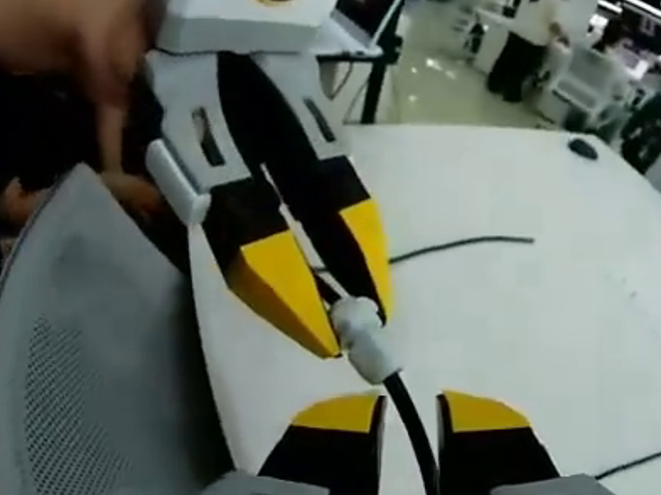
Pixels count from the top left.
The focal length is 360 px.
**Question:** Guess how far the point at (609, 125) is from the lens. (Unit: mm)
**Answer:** Close to 2227 millimetres.

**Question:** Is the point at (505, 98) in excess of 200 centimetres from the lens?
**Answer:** yes

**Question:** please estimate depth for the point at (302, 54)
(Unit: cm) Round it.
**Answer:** Close to 16 centimetres.

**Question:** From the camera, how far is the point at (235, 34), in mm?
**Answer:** 122 millimetres or so.

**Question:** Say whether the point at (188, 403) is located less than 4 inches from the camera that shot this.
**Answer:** no

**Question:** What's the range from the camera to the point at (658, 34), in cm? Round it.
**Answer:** Looks like 180 centimetres.

